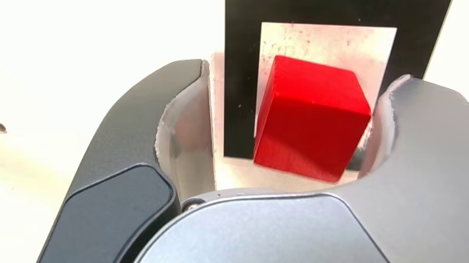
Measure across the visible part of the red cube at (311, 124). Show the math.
True span ≈ 5.4 cm
Endpoints: (300, 174), (326, 65)
Span in the image = √((326 - 300)² + (174 - 65)²) = 112 px
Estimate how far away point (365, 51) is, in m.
0.154
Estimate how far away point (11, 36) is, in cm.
18.9
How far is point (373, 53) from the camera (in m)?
0.153
